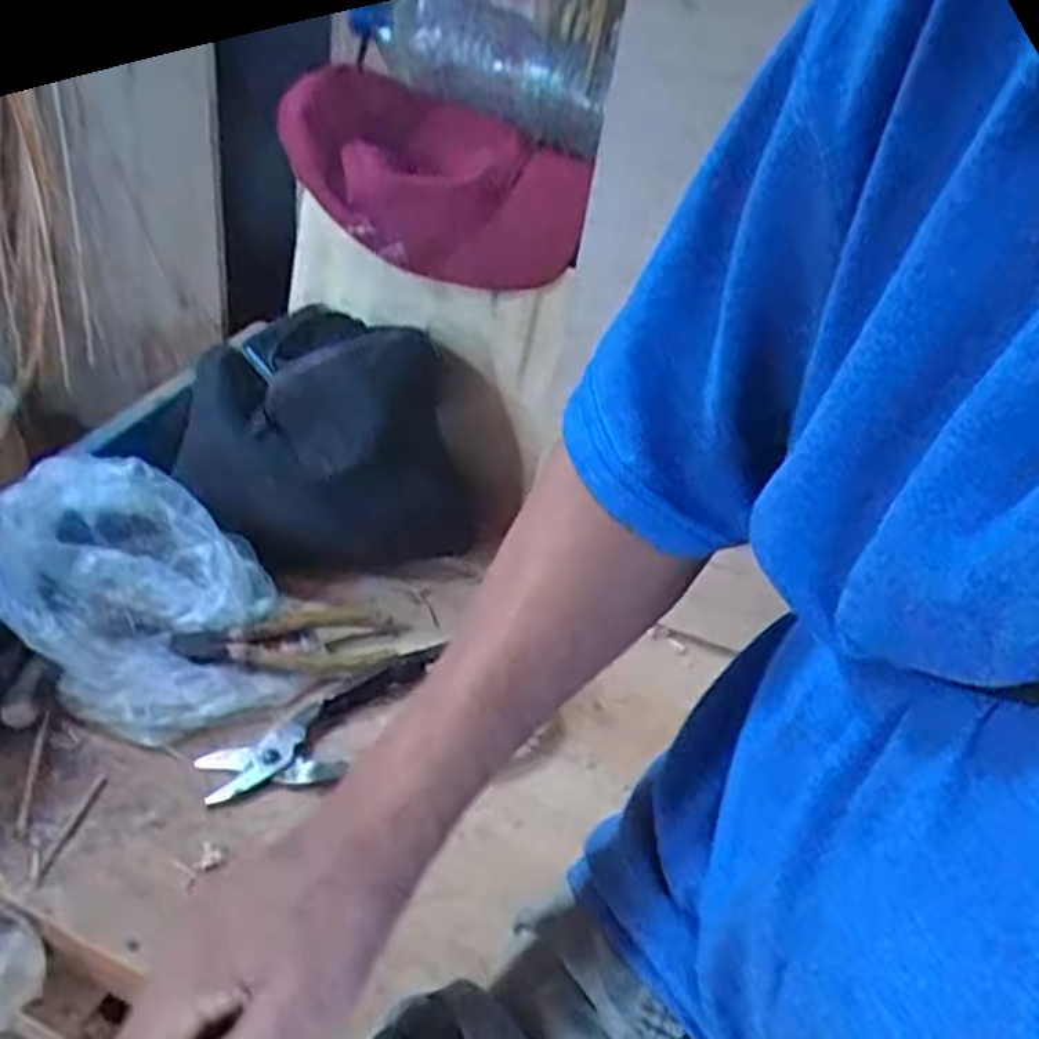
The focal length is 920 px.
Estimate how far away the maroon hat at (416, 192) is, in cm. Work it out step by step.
Edge pixels: (277, 126), (579, 246)
Physical size ≈ 26.7 cm
Size in the image = √((579 - 277)² + (246 - 126)²) = 325 px
Distance from the camera = focal length × physical size / size in the image = 920 × 26.7 / 325 = 75.6 cm
